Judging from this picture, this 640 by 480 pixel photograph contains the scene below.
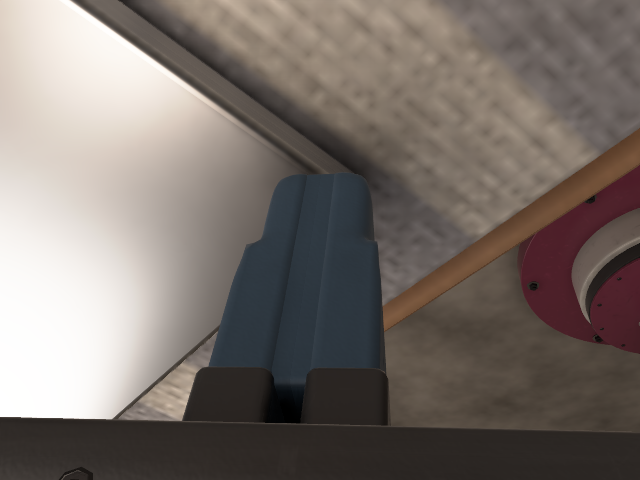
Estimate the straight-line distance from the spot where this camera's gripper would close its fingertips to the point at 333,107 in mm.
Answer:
34

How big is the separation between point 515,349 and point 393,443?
60.48 inches

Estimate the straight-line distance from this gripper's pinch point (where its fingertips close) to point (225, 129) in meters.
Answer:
0.04

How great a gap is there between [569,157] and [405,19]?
5.6 centimetres

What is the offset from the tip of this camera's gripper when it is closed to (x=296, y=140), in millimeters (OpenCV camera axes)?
(-8, -25, 9)

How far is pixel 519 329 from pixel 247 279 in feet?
4.77

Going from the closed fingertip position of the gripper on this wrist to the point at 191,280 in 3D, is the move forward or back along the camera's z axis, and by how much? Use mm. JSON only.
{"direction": "forward", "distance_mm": 39}

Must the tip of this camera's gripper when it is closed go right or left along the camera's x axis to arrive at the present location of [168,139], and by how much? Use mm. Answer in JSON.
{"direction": "left", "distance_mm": 39}

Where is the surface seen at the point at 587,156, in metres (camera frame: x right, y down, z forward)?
(0.068, -0.021, 0.143)

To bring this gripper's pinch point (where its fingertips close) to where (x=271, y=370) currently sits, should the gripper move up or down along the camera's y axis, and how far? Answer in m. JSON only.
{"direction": "down", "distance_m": 0.019}

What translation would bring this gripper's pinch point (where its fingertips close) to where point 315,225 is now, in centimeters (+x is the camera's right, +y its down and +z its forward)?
(-0.3, -0.2, -2.6)

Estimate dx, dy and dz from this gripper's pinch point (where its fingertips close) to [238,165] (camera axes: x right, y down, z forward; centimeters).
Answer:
(-2.3, -1.8, 0.9)

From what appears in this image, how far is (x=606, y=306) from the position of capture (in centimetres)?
112.4

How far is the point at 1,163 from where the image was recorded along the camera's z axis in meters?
0.15

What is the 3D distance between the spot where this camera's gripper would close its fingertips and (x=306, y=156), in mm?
23

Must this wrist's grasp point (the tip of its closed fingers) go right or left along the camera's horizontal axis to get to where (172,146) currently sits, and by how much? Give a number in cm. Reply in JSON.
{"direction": "left", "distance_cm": 3.9}

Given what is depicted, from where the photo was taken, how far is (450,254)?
0.17 m

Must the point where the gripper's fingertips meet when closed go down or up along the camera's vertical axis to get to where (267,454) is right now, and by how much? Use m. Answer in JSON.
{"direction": "down", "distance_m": 0.025}

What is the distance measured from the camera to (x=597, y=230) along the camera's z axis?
1.14m

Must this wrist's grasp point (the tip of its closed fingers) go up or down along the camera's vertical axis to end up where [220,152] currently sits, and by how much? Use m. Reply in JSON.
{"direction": "up", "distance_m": 0.021}
